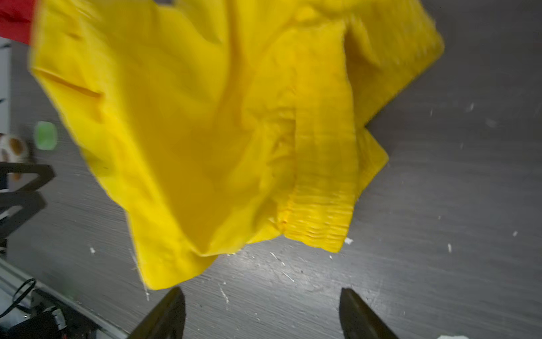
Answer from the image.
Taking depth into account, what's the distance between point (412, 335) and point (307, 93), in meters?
0.216 m.
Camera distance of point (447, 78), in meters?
0.190 m.
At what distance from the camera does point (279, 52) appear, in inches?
7.6 in.
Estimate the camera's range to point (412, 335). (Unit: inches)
7.9 in.
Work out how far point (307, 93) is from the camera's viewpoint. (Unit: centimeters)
17.6 cm.
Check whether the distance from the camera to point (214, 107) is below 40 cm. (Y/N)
Y.
